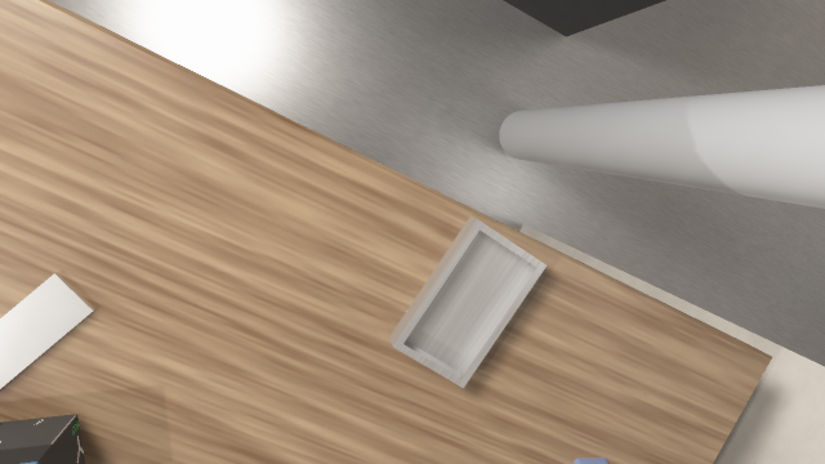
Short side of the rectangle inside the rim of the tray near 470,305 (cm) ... 4.0
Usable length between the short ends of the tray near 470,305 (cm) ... 7.5
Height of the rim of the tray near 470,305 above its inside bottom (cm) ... 1.1
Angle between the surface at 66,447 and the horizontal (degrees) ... 90
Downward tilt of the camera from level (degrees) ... 77
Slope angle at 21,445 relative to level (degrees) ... 90
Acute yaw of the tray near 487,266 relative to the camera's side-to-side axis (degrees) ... 56
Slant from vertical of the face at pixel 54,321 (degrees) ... 90
